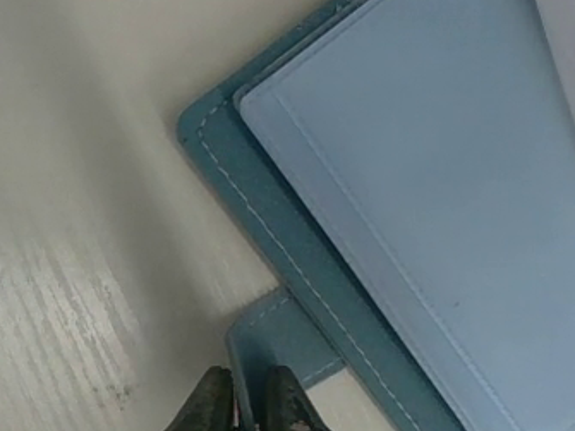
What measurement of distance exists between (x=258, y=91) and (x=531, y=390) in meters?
0.081

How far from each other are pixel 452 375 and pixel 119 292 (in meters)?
0.069

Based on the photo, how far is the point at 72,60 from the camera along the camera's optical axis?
0.146 meters

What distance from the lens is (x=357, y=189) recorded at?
0.144 meters

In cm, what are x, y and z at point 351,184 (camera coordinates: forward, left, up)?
(14.3, -1.2, 0.6)

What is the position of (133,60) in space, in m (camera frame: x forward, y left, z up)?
(0.147, 0.030, 0.030)

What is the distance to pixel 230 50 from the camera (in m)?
0.149

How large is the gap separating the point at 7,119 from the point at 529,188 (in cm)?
10.3

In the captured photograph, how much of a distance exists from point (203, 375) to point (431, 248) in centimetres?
5.0

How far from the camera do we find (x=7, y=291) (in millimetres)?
147

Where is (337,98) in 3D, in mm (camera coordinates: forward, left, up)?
(143, -9, 21)

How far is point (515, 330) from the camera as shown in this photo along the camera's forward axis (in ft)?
0.489

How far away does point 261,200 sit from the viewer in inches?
5.71

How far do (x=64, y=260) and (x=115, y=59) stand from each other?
0.134 feet

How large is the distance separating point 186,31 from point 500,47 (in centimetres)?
6.0

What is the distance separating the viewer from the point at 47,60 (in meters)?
0.146

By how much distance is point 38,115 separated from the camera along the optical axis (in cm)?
14.6

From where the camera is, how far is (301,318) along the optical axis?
150mm
